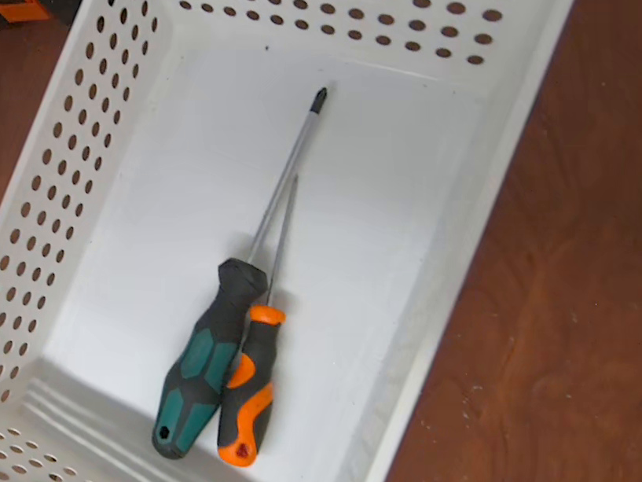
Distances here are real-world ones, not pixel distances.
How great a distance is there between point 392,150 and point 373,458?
16.4cm

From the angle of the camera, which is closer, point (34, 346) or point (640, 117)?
point (34, 346)

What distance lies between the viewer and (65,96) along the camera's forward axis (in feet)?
0.86

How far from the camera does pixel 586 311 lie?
30.5 cm

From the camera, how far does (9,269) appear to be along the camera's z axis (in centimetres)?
25.5

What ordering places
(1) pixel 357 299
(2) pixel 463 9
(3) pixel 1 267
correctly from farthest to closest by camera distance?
1. (1) pixel 357 299
2. (2) pixel 463 9
3. (3) pixel 1 267

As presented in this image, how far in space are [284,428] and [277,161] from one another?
0.470ft

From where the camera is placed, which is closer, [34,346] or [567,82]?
[34,346]

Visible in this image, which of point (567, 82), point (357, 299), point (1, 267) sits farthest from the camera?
point (567, 82)

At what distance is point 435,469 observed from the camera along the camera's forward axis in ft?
0.95

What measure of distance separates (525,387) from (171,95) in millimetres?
247

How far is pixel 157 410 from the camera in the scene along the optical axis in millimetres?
297

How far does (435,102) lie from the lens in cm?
32.8

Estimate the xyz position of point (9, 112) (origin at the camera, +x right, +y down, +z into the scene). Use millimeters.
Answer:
(-228, -93, 353)

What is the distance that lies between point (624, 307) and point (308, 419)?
15.0 cm

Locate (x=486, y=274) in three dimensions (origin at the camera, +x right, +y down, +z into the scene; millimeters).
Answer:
(75, 17, 310)

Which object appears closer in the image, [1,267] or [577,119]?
[1,267]

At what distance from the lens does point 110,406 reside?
0.979 ft

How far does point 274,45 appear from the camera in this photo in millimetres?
341

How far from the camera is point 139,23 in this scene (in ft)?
1.02

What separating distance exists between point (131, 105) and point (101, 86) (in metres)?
0.04

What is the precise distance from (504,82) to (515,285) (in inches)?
3.59

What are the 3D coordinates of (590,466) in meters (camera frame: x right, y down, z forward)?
(0.113, 0.097, 0.290)
